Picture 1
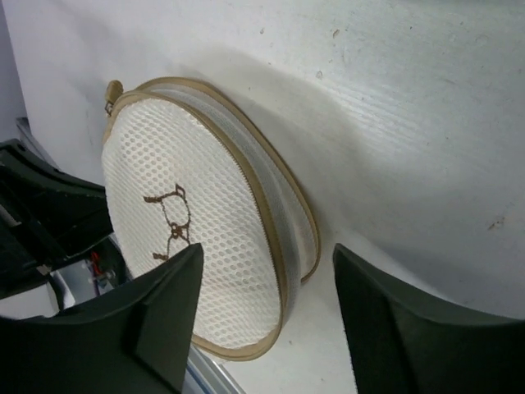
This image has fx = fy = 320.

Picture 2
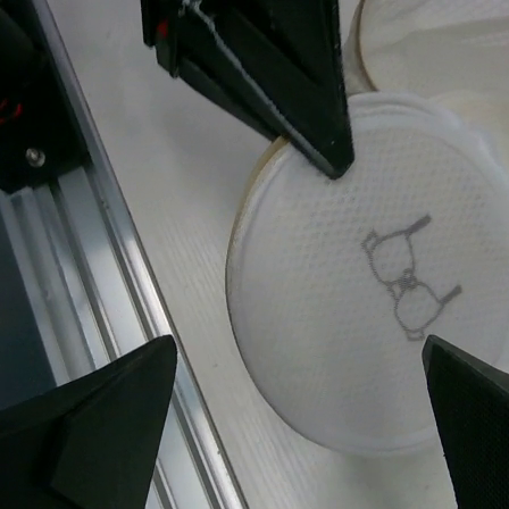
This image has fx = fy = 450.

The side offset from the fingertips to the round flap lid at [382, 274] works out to 3.8 centimeters right.
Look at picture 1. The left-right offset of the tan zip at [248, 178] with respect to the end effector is 0.8 centimeters left.
